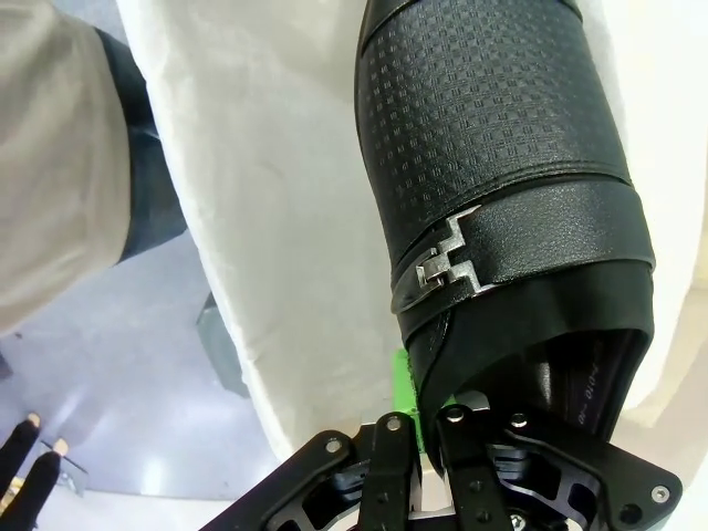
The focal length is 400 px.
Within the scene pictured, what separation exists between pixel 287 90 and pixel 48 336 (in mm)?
1792

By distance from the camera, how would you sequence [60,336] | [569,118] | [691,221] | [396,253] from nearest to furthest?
1. [569,118]
2. [396,253]
3. [691,221]
4. [60,336]

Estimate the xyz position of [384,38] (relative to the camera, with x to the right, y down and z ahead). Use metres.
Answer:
(0.010, -0.080, 0.122)

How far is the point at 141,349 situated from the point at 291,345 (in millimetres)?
1444

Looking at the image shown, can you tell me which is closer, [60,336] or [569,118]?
[569,118]

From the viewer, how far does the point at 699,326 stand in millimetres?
256

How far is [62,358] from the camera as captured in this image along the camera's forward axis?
1433mm

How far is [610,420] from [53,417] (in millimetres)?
2333

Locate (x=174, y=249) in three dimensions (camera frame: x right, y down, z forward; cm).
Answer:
(-60.9, -7.5, 125.6)

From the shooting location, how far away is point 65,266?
1.097 ft

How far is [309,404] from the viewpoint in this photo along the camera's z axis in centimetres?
24.1

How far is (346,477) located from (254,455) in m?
1.73

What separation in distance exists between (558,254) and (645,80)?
0.29 metres

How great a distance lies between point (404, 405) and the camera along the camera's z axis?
0.408 feet

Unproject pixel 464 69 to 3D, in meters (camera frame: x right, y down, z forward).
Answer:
(0.032, -0.060, 0.106)

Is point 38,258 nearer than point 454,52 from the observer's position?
No

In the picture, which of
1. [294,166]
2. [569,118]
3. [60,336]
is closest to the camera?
[569,118]

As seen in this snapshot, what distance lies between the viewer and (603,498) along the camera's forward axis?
0.226 ft

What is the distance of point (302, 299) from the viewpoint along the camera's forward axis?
24.3cm

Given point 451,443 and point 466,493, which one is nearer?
point 466,493

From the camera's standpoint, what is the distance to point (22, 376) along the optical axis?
1484 mm

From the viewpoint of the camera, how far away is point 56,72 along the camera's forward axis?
26.0 centimetres

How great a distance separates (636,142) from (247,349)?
32.6 cm
